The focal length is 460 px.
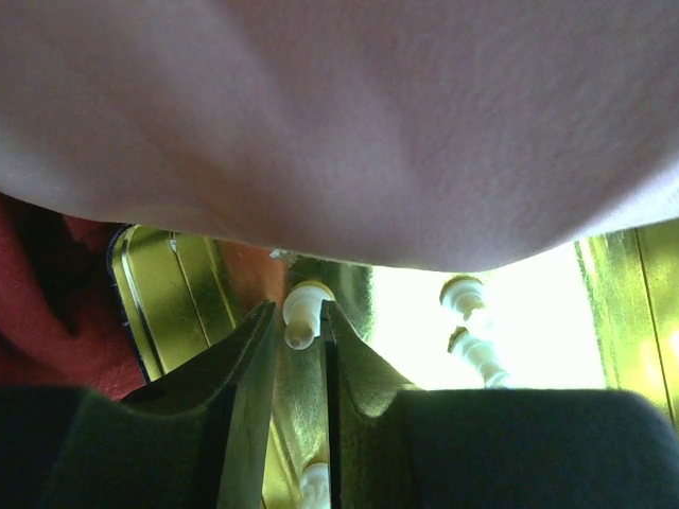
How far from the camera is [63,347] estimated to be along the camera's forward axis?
0.119m

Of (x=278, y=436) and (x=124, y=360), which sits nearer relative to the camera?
(x=124, y=360)

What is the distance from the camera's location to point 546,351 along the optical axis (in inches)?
7.14

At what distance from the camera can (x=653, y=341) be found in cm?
17.9

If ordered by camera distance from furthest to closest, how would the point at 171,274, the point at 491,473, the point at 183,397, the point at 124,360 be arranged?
the point at 171,274
the point at 124,360
the point at 183,397
the point at 491,473

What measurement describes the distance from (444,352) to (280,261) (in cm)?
7.4

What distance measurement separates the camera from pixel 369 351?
99 mm

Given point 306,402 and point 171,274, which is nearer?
point 171,274

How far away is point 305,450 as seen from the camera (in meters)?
0.192

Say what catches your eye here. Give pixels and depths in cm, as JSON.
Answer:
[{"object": "tray", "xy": [657, 319], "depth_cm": 17.6}]

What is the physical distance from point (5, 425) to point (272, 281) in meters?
0.149

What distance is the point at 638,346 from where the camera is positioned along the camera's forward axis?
180mm

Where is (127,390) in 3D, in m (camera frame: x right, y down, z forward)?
(-0.073, 0.047, 0.152)

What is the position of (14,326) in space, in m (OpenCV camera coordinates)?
(-0.087, 0.019, 0.117)

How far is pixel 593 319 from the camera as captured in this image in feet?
0.587

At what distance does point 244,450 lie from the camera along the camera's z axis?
8.7 centimetres

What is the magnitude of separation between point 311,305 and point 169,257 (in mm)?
57

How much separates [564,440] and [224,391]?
5.5 centimetres
